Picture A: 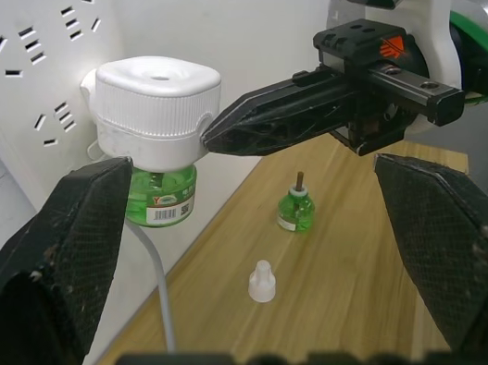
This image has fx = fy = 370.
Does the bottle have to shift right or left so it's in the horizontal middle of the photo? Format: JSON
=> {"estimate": "right"}
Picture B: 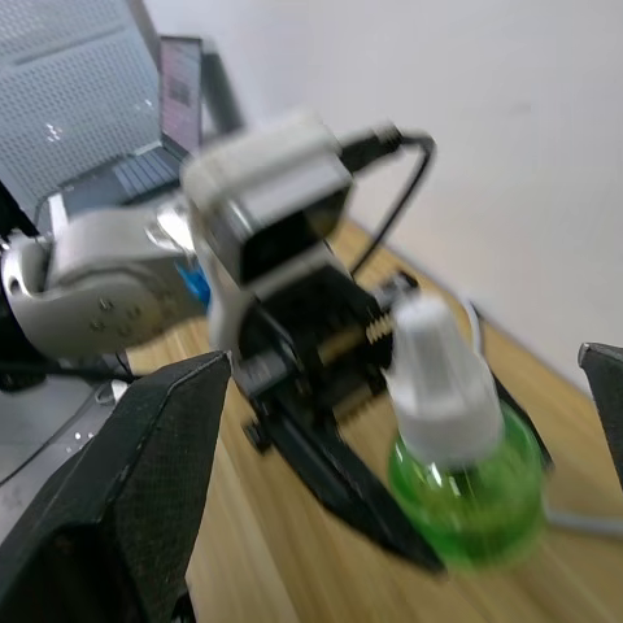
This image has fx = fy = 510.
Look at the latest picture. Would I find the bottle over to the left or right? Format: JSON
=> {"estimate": "right"}
